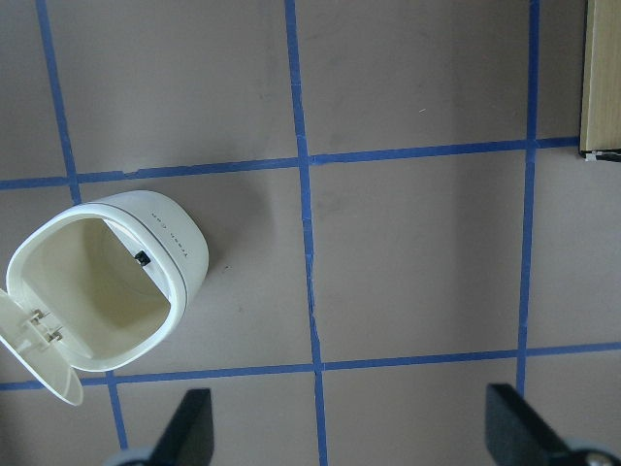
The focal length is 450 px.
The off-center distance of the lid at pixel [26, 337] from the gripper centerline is twenty-three centimetres to the left.
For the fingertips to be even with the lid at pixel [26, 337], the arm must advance eighteen centimetres.
